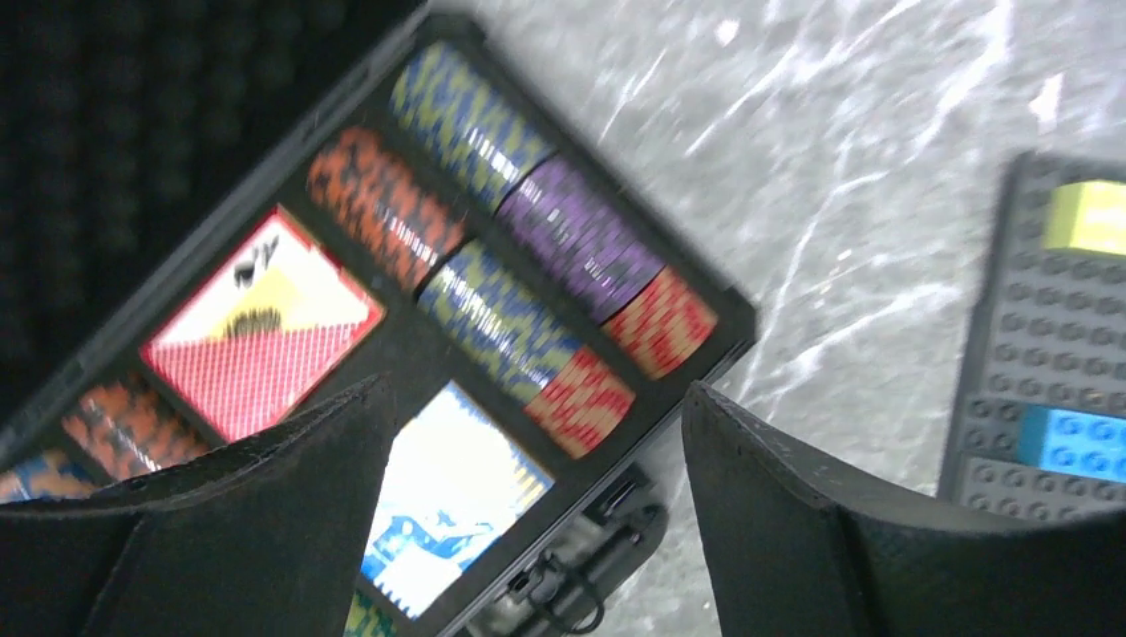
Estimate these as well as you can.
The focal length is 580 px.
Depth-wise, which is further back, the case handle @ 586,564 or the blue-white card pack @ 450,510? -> the case handle
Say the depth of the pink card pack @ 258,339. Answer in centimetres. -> 25 cm
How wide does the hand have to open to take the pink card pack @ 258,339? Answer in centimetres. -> 7 cm
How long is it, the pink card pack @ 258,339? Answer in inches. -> 4 in
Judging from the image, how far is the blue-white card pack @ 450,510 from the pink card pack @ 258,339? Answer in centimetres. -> 11 cm
